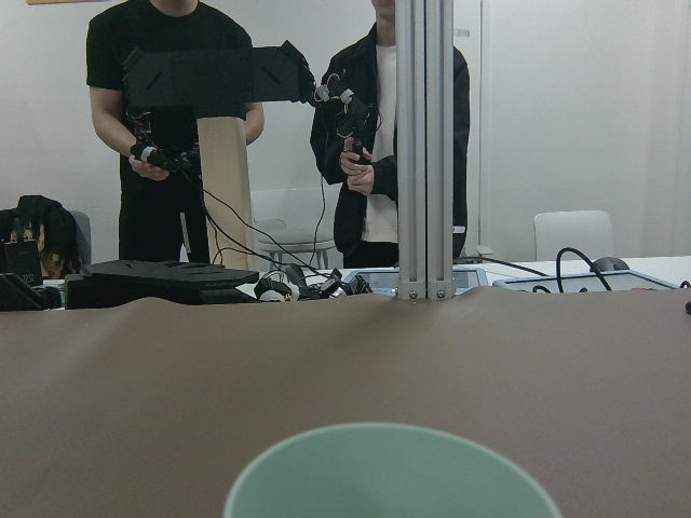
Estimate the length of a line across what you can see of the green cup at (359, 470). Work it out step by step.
Actual size ≈ 15.6 cm
Edge pixels: (243, 470), (523, 470)
Size in the image = 523 - 243 = 280 px
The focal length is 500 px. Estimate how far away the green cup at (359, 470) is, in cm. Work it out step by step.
Depth = focal length × actual size / size in the image = 500 × 15.6 / 280 = 27.9 cm
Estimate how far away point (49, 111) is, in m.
2.426
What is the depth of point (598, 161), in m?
2.462
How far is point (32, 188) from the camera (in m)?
2.492
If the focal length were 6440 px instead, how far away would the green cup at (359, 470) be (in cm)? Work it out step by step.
Depth = focal length × actual size / size in the image = 6440 × 15.6 / 280 = 358.8 cm
